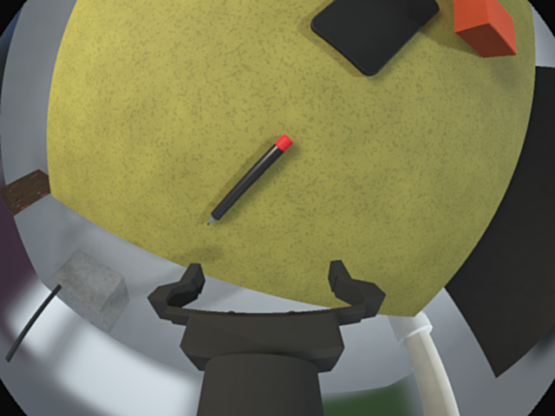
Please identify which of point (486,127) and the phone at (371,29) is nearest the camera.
The phone at (371,29)
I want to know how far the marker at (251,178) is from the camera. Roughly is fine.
0.18 m
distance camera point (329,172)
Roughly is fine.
0.19 m
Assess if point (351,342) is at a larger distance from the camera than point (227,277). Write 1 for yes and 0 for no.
1
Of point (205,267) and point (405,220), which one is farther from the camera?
Point (205,267)
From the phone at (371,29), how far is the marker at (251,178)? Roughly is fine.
0.19 m
